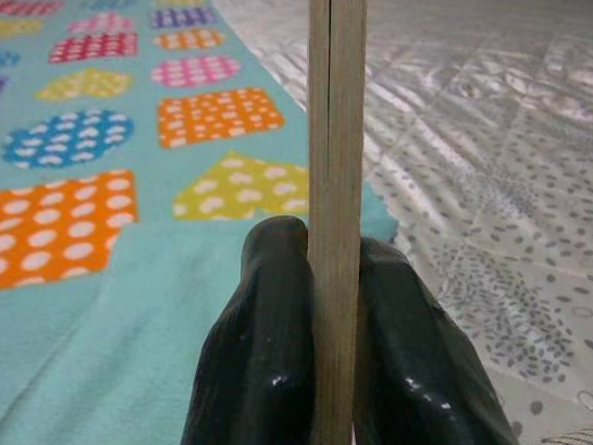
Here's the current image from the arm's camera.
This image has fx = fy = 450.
Query: Under 20 inches from the camera, the point at column 157, row 222?
A. Yes B. No
Result: A.
Query: What distance is the point at column 173, row 242 from the camera at?
A. 6 inches B. 3 inches C. 2 inches D. 13 inches
Result: D.
Query: Tell me how far it is between the point at column 0, row 235 and the point at column 159, row 422.
A. 17 inches B. 5 inches C. 9 inches D. 2 inches
Result: C.
Query: Figure out whether the point at column 159, row 422 or the point at column 252, row 135 is nearer the camera.
A. the point at column 159, row 422 B. the point at column 252, row 135
Result: A.
Query: Depth difference? the point at column 540, row 84 vs. the point at column 0, row 235.
A. 9 inches B. 5 inches C. 18 inches
Result: A.
